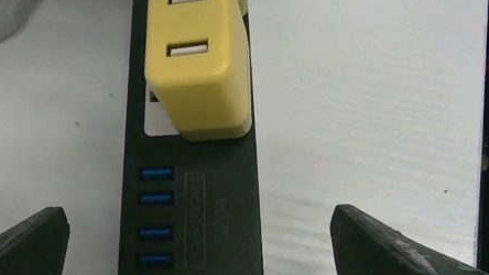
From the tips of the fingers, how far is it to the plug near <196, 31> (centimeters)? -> 5.6 centimeters.
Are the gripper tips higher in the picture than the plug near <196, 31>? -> No.
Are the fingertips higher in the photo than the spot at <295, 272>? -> Yes.
